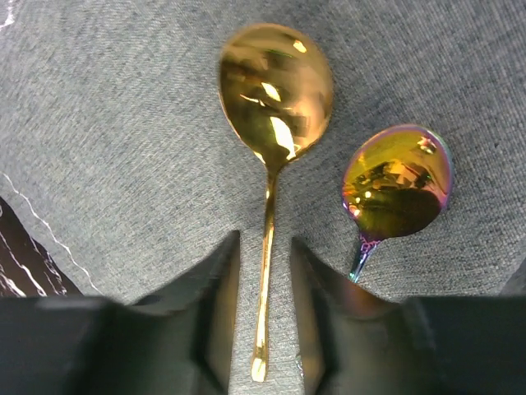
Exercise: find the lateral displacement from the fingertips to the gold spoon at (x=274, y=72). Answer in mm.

right 5

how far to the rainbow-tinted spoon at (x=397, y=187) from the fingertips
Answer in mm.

69

